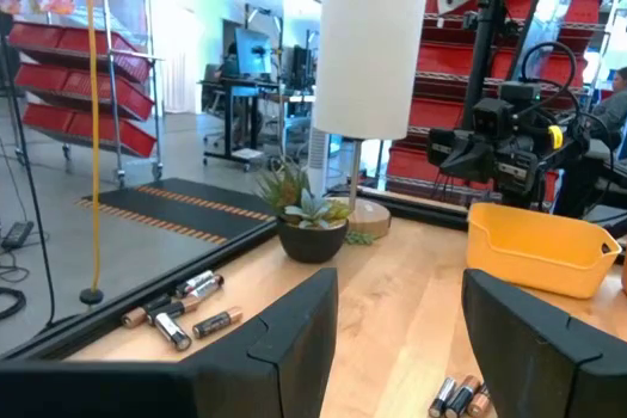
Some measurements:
Pushing the dark silvery battery at pixel <174, 334> rightward: does that bring it nearer the image centre?
A) no B) yes
B
Suppose a light puff of air blows the potted plant slightly toward the camera's right. Do the potted plant and the dark silvery battery at pixel <174, 334> end up further apart or closer together?
A) further apart B) closer together
A
Using screen coordinates where y increases downward, is the dy needed to move a cursor from the potted plant to the dark silvery battery at pixel <174, 334> positive or negative?
A) positive B) negative
A
If fog creeps into the image from the top edge, which of the potted plant or the dark silvery battery at pixel <174, 334> is swallowed first?
A) the dark silvery battery B) the potted plant
B
